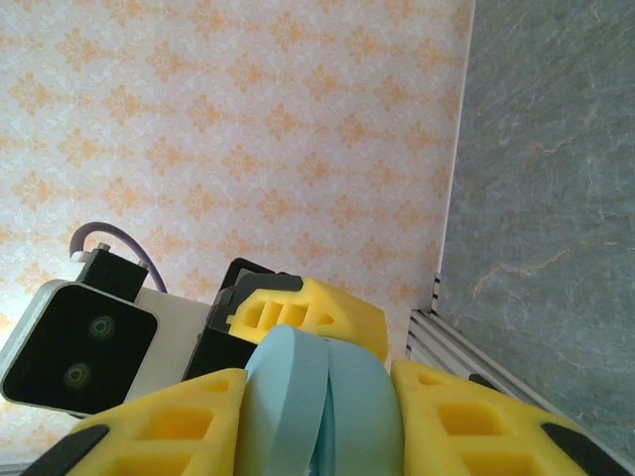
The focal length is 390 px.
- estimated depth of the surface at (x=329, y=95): 0.655 m.
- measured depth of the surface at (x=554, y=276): 0.421 m.
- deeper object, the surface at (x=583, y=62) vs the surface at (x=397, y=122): The surface at (x=397, y=122).
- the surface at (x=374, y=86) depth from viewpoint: 0.668 m.
